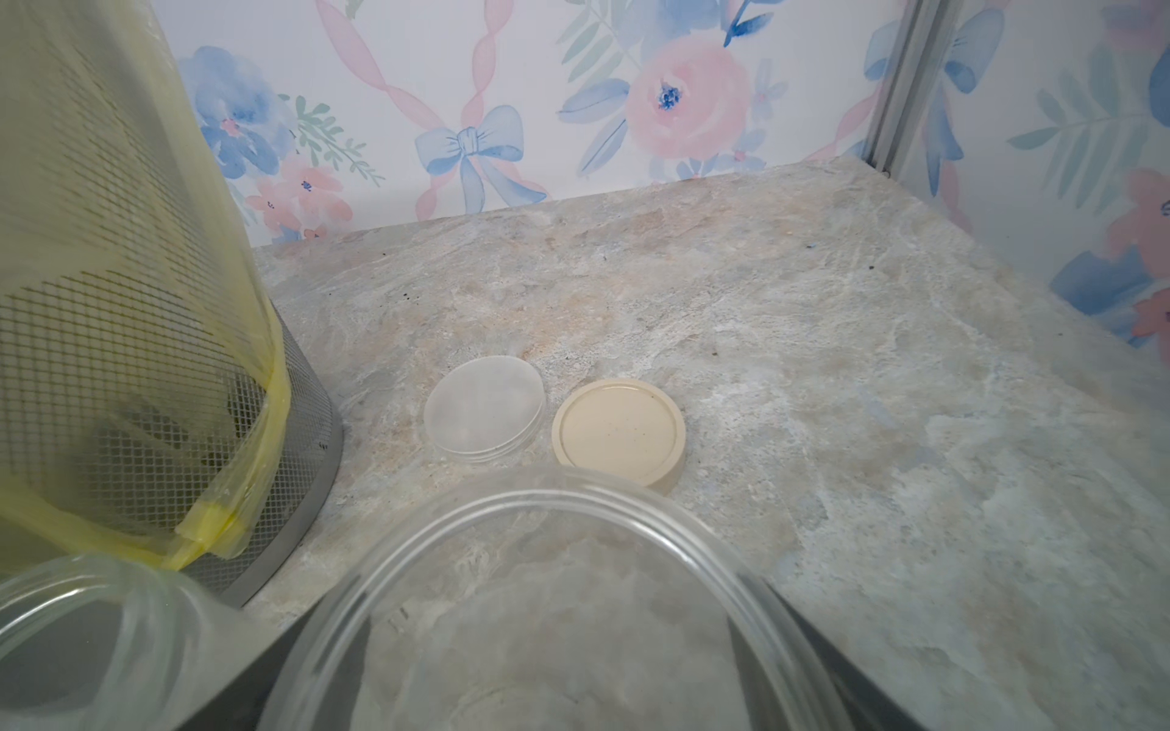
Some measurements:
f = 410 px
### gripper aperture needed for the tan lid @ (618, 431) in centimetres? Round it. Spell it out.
eight centimetres

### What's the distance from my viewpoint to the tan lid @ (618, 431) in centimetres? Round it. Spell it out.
twenty-five centimetres

